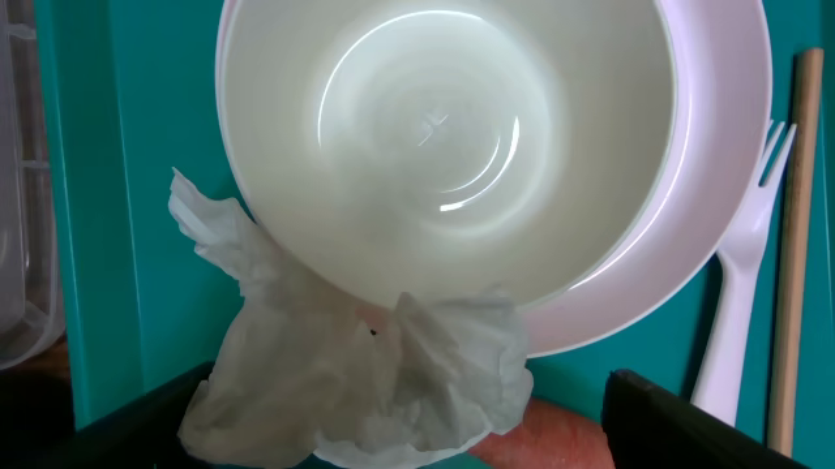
> alignment move for the thin wooden chopstick (mm)? Return JSON. Positive means right and down.
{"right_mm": 152, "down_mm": -59}
> Does the robot need to move its hand up or down, as its camera sees things, to point at the round white bowl at (448, 128)? Return JSON.
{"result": "up"}
> Would you say the white plastic fork is left or right of the gripper? Return JSON.
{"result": "right"}
> The round white bowl at (448, 128), left of the hand or right of it? Return JSON.
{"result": "right"}
> How much more forward travel do the fingers need to be level with the thin wooden chopstick (mm)? Return JSON.
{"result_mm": 104}
